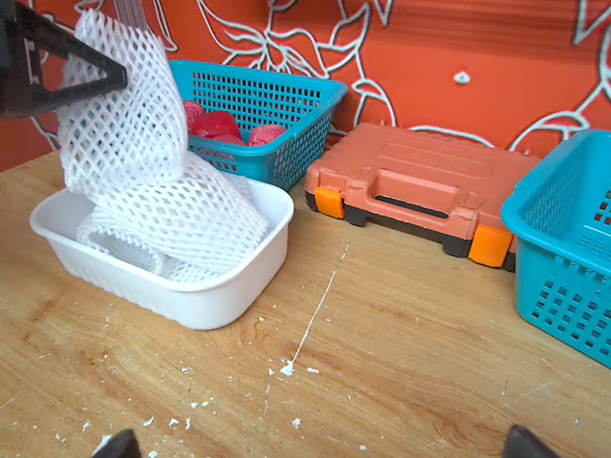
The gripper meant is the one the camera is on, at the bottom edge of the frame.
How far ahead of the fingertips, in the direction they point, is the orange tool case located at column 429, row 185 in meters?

About 0.353 metres.

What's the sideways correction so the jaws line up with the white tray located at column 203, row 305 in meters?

It comes to 0.102 metres left.

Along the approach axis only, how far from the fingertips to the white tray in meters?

0.190 metres more.

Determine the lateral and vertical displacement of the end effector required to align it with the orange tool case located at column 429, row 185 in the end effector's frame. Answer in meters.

Go 0.120 metres right and 0.057 metres down.

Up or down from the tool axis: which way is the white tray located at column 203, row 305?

Move the gripper down.

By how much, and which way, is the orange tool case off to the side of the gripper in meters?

Maybe 0.120 metres right.

